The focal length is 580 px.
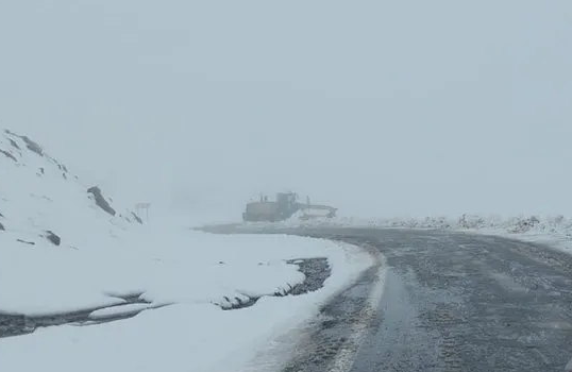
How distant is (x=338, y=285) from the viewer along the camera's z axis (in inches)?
432

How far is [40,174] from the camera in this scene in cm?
1966

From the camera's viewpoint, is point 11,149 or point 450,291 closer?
point 450,291

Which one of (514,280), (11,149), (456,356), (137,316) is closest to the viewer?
(456,356)

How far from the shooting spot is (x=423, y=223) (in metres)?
33.7

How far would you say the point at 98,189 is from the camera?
22.1 metres

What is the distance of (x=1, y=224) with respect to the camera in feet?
44.7

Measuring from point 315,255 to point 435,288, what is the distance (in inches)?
328

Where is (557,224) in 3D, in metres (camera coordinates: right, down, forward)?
(10.66, 1.53, 21.98)

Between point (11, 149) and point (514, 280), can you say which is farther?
point (11, 149)

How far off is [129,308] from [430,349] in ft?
17.4

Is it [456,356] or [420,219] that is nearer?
[456,356]

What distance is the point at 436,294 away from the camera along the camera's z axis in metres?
9.24

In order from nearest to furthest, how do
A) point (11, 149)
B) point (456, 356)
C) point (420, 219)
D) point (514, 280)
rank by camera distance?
point (456, 356) → point (514, 280) → point (11, 149) → point (420, 219)

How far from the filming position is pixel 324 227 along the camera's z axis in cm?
3629

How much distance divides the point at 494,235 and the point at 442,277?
11355 mm

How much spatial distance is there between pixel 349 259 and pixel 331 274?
297 centimetres

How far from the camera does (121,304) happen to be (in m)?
9.91

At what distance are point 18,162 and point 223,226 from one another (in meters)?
26.8

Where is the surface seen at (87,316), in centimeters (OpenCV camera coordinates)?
(-304, 200, 909)

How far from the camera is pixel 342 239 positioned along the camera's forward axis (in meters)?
23.8

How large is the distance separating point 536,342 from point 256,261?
10749 millimetres

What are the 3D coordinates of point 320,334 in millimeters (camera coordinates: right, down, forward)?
(423, 1793, 6962)
